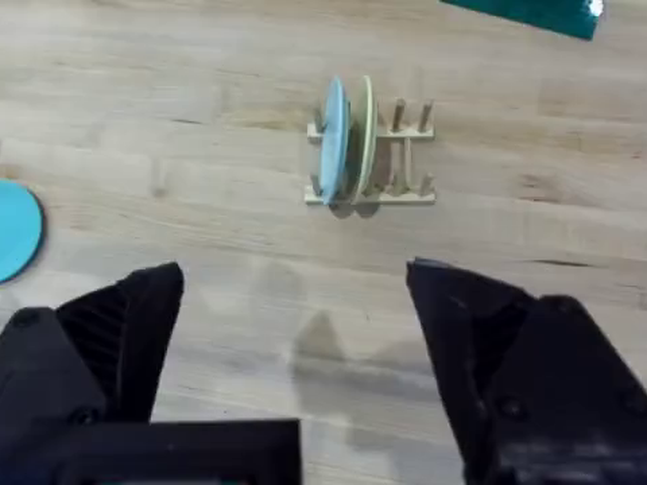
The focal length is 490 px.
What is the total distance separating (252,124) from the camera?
524 millimetres

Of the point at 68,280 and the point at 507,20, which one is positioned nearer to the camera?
the point at 68,280

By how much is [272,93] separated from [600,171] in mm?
337

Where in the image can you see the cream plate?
(365, 139)

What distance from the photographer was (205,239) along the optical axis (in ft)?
1.639

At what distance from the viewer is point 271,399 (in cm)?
46.4

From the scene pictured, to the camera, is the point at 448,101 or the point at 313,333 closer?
the point at 313,333

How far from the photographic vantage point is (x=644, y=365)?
0.457 metres

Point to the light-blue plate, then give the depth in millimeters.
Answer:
[336,135], 415 millimeters

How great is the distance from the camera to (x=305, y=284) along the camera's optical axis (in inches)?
19.11

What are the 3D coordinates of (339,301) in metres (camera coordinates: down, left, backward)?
(0.057, -0.014, -0.480)

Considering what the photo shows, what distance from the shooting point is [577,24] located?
1.732ft

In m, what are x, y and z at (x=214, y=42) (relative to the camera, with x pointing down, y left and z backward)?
(-0.227, 0.123, -0.547)

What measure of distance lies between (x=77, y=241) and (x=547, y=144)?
0.491 metres

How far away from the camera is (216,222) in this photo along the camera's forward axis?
1.650 feet

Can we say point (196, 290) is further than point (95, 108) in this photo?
No

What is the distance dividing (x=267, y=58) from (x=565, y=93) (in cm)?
31.2

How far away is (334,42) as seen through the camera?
539mm

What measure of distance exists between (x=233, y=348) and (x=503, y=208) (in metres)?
0.296
